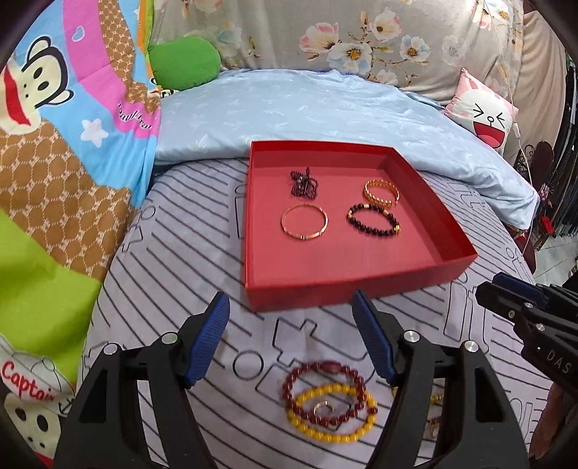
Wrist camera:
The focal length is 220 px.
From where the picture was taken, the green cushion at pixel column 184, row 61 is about 593 mm away.
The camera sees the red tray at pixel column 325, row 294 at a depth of 171 mm.
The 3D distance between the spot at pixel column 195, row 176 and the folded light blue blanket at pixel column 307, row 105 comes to 344 mm.
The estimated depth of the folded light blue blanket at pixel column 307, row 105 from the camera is 488 mm.
